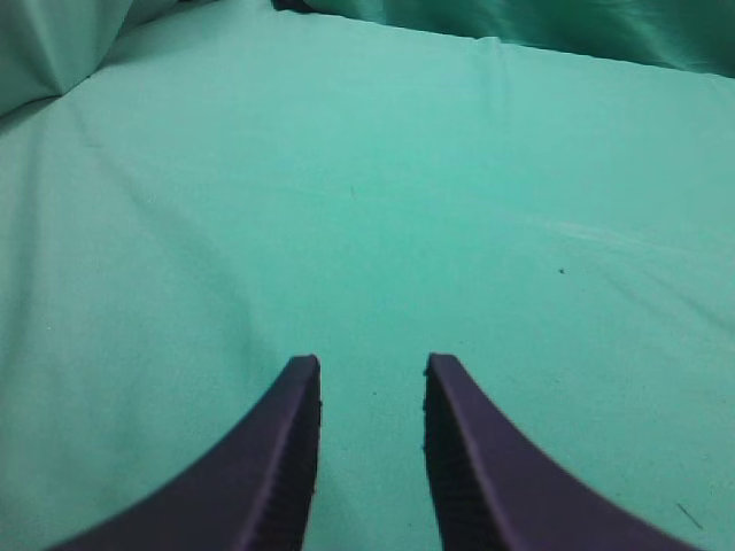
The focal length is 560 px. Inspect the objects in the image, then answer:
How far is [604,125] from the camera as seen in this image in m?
0.50

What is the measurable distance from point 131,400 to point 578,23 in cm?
60.7

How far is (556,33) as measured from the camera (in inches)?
25.57

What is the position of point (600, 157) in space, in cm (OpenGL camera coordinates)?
(18.7, 8.0, -45.7)

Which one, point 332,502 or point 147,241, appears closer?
point 332,502

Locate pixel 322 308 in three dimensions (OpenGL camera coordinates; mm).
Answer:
(-25, -29, -314)

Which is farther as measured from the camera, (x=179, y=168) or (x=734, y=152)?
(x=734, y=152)

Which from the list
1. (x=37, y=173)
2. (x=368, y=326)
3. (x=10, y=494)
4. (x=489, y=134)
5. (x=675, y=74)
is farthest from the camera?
(x=675, y=74)

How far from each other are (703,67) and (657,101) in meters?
0.13

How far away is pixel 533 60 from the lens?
1.922ft

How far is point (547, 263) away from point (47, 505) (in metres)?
0.29

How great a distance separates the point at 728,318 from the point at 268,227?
11.04 inches

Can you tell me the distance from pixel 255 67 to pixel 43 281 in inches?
11.56

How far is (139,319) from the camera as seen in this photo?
29.9cm

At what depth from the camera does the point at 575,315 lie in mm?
324

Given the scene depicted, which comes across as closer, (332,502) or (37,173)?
(332,502)

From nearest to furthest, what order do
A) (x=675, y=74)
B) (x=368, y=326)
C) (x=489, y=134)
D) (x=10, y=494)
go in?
1. (x=10, y=494)
2. (x=368, y=326)
3. (x=489, y=134)
4. (x=675, y=74)

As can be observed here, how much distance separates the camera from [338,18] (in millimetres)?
621

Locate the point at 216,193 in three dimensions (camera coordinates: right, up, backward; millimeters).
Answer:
(-103, 43, -386)

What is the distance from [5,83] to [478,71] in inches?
15.91

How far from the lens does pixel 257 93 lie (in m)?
0.49

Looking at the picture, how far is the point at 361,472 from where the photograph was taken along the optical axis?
0.24 m

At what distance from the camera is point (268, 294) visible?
0.32 metres
